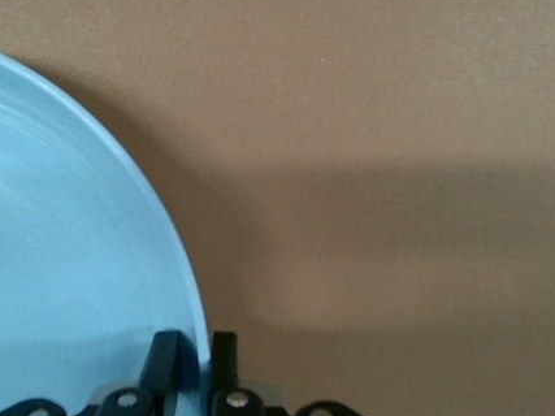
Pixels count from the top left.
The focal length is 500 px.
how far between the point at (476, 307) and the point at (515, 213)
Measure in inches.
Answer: My estimate is 1.4 in.
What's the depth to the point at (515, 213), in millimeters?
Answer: Roughly 178 mm from the viewpoint.
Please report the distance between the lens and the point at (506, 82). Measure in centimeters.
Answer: Looks like 17.1 cm.
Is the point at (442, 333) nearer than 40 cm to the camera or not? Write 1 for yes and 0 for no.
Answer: 1
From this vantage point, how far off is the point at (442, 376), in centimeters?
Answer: The camera is 18.6 cm from the point at (442, 376).
